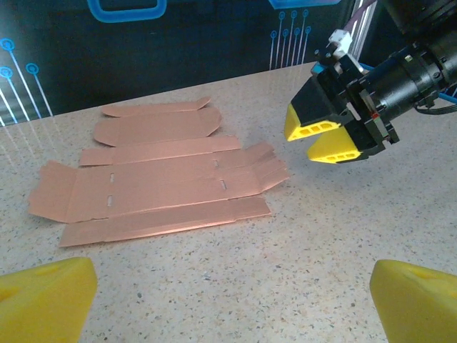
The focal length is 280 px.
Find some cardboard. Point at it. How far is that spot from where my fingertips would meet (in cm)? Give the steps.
Where the fingertips would meet: pixel (232, 273), depth ~ 9.3 cm
Cardboard: pixel (140, 128), depth ~ 47.6 cm
Ahead = object depth - fingertip depth = 47.6 - 9.3 = 38.3 cm
Right of the fingertips ~ -15.2 cm
Down from the fingertips ~ -10.6 cm
Straight-line distance = sqrt(ahead**2 + right**2 + down**2) = sqrt(38.3**2 + (-15.2)**2 + (-10.6)**2) = 42.5 cm
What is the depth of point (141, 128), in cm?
47.7
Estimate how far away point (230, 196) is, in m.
0.356
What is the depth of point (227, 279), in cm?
26.9
